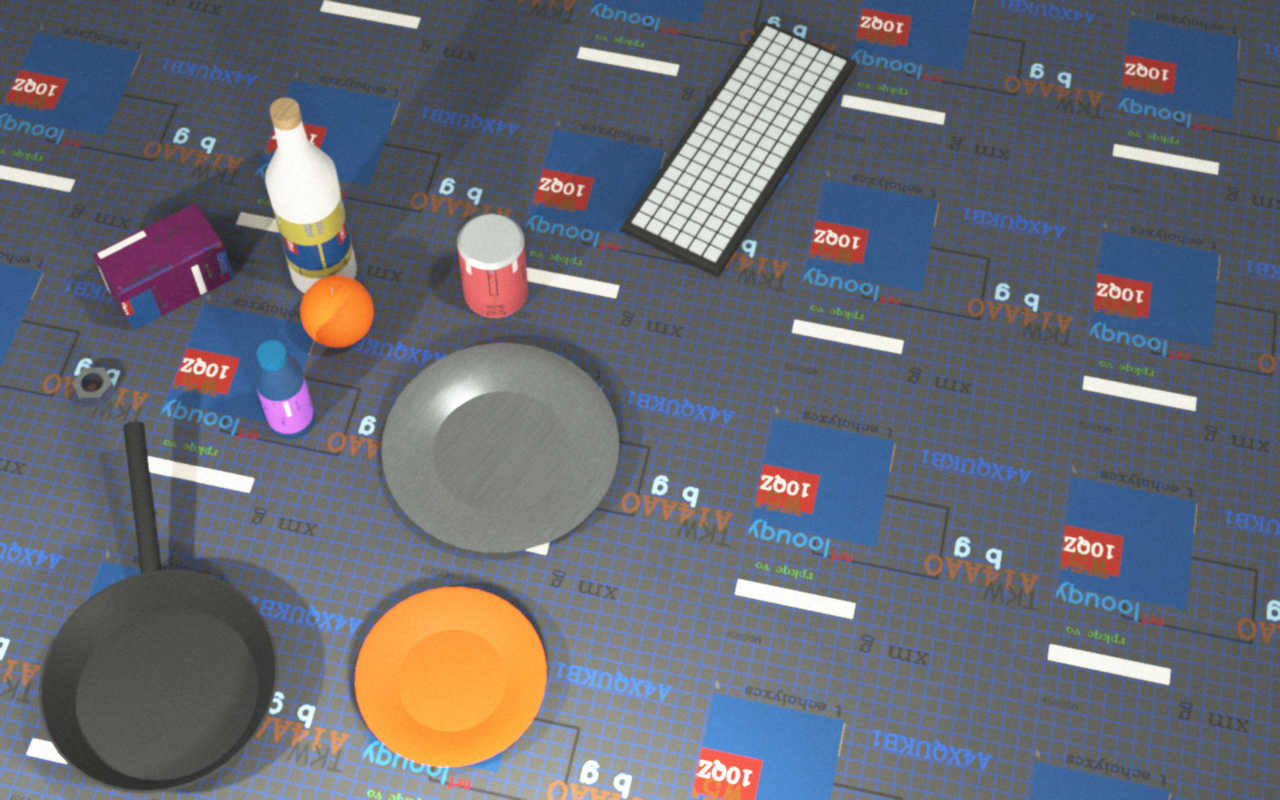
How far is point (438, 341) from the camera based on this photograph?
219.9 cm

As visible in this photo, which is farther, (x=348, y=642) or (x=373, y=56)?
(x=373, y=56)

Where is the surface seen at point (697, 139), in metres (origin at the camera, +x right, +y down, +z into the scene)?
(0.069, -0.313, 2.321)

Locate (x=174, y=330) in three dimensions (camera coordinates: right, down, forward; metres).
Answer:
(-0.531, -0.079, 2.204)

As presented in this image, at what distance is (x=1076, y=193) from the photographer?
2.307 metres

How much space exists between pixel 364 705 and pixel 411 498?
0.784 feet

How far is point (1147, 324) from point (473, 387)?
30.48 inches

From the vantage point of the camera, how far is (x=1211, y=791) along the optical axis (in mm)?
1949

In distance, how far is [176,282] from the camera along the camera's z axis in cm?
217.9

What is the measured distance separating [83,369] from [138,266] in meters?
0.130

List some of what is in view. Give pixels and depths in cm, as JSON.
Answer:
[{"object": "plate", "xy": [450, 676], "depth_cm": 199.8}, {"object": "keyboard", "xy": [738, 148], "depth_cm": 231.5}]

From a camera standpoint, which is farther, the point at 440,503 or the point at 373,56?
the point at 373,56

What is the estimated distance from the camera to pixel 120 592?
2.006m

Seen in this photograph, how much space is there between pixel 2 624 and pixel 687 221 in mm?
883

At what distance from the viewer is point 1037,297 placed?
2.235m

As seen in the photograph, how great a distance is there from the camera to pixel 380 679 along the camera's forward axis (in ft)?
6.524

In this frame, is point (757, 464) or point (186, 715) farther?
point (757, 464)

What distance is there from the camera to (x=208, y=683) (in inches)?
78.43
